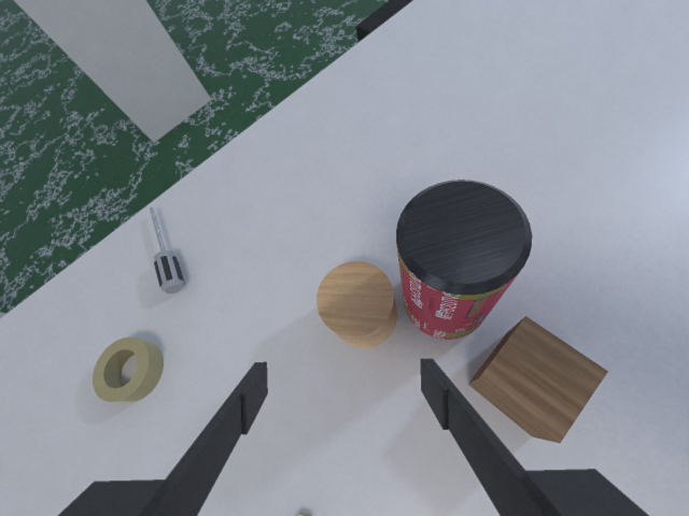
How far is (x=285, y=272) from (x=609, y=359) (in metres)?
0.26

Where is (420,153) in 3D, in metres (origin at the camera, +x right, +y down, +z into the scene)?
(0.077, -0.106, 0.343)

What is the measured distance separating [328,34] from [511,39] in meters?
1.66

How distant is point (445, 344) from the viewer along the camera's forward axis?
26.5 centimetres

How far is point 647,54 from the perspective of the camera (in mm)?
339

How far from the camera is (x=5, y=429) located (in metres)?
0.31

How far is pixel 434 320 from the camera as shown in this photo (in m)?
0.22

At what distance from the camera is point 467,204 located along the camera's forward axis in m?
0.17

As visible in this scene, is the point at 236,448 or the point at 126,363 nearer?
the point at 236,448

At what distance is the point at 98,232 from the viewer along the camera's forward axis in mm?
1494

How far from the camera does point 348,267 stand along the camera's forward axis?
25.3 centimetres

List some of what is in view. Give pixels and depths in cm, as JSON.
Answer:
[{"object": "cylinder", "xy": [357, 304], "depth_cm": 23.9}, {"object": "screwdriver", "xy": [166, 264], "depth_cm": 32.2}, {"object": "can", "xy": [459, 255], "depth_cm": 16.4}, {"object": "block", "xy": [537, 381], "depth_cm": 19.9}]

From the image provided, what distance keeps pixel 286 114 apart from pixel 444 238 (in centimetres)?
30.8

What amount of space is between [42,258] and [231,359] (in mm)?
1727

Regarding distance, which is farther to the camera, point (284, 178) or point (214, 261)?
point (284, 178)

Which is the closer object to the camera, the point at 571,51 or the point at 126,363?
the point at 126,363

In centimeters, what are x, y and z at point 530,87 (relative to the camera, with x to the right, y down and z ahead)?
(19.2, -17.6, 35.0)

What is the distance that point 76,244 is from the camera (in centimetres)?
149.0
